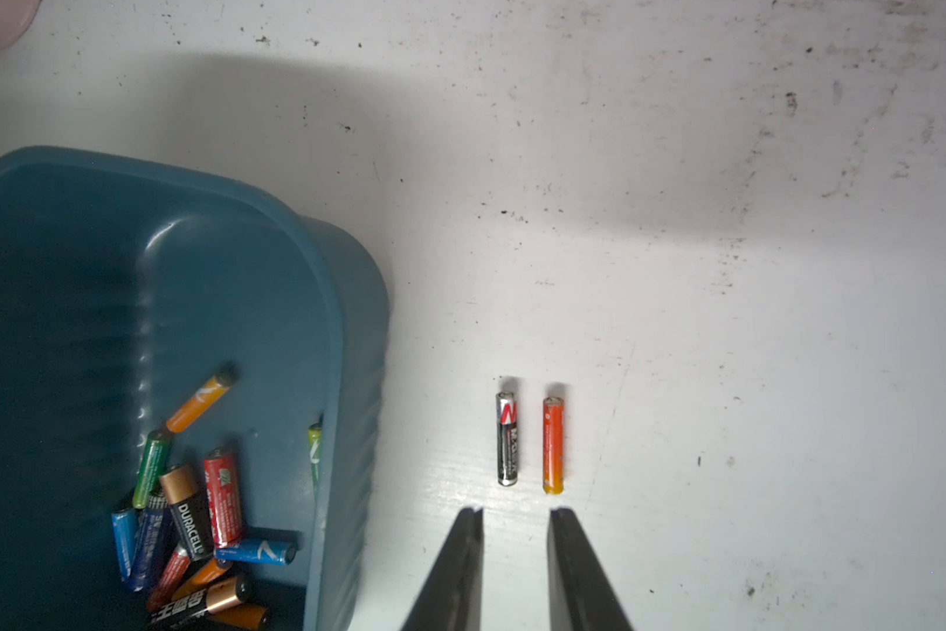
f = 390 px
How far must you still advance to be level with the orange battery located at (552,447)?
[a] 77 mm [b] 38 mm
[a] 77 mm
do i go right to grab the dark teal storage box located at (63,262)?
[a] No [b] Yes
[a] No
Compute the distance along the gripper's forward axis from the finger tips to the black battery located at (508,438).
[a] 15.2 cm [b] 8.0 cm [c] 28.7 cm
[b] 8.0 cm
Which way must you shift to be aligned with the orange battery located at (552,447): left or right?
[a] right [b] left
[a] right
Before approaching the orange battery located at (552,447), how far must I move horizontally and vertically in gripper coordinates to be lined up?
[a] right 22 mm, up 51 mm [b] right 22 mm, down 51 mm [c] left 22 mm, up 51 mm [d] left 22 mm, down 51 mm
[b] right 22 mm, down 51 mm
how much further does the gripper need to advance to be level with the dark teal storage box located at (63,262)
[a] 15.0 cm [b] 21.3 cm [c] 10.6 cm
[c] 10.6 cm
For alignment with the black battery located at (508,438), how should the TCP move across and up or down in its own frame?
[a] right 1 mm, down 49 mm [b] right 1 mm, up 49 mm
[a] right 1 mm, down 49 mm
